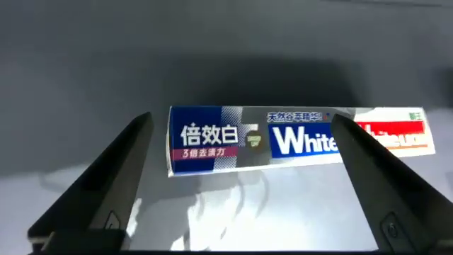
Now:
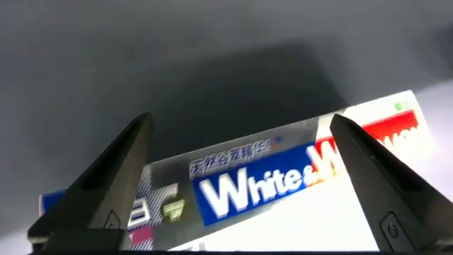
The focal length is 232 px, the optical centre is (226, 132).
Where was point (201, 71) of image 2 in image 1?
[258, 60]
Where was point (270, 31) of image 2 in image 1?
[312, 40]
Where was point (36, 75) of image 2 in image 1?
[137, 40]
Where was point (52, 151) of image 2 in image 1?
[142, 99]
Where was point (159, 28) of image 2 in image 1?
[230, 23]
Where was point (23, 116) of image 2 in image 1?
[125, 69]
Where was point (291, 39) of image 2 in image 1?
[328, 49]
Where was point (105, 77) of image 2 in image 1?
[187, 51]
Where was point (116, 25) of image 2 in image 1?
[199, 14]
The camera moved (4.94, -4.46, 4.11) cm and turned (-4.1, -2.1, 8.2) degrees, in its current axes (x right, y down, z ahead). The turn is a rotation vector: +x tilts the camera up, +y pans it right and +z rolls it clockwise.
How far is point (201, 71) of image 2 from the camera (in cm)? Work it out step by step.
Same point in image 1: (258, 60)
Lens distortion: small
With the camera's turn undone = (258, 60) rotated by (4.1, 2.1, -8.2) degrees = (255, 36)
Shift in x = 255 - 201 = 54 px
Pixels from centre = 255 - 226 = 29 px
Depth = (focal length * move right - pixels from centre * move ahead) / shift = (232 * 4.94 - 29 * 4.11) / 54 = (1146.08 - 119.19) / 54 = 1026.89 / 54 = 19.0 cm
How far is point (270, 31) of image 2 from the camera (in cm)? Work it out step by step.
Same point in image 1: (312, 40)
Lens distortion: small
With the camera's turn undone = (312, 40) rotated by (4.1, 2.1, -8.2) degrees = (309, 6)
Shift in x = 309 - 270 = 39 px
Pixels from centre = 309 - 226 = 83 px
Depth = (focal length * move right - pixels from centre * move ahead) / shift = (232 * 4.94 - 83 * 4.11) / 39 = (1146.08 - 341.13) / 39 = 804.95 / 39 = 20.6 cm
